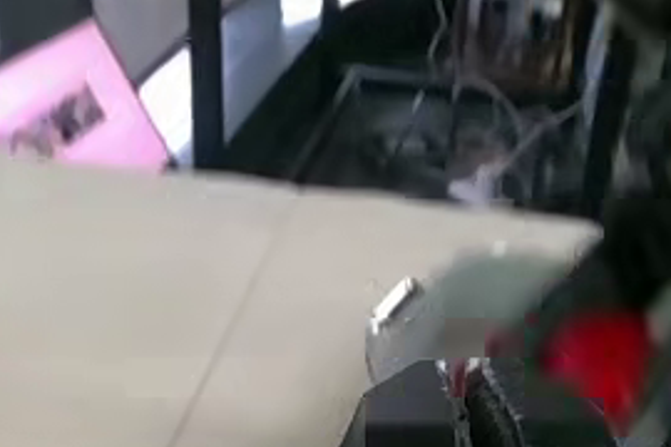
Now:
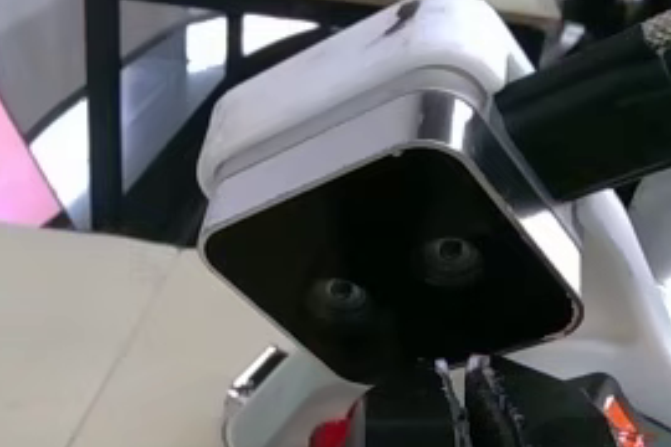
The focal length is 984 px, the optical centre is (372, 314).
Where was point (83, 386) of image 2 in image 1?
[214, 323]
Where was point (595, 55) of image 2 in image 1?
moved
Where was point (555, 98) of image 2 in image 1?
moved
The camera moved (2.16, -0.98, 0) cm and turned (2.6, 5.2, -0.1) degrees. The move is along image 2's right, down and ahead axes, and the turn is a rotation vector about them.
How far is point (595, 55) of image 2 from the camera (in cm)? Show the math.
Match in image 1: it moved, so can't triangulate
Depth by eye ≈ 11.2 cm
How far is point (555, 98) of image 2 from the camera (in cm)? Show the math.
Match in image 1: it moved, so can't triangulate
Depth by eye ≈ 11.2 cm
